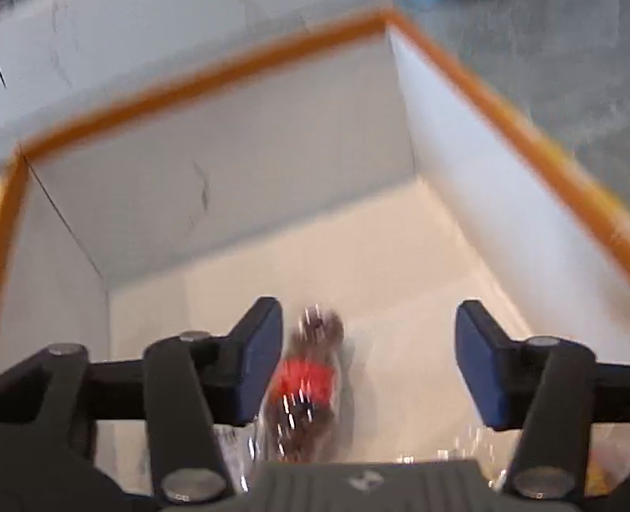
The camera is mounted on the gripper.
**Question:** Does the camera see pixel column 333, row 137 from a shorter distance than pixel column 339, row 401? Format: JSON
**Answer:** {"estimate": false}

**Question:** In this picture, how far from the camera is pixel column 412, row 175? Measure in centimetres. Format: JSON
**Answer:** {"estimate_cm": 34.9}

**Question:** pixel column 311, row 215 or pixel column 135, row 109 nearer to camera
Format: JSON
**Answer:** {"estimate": "pixel column 135, row 109"}

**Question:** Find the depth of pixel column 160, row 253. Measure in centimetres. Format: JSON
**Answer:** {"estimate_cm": 34.0}

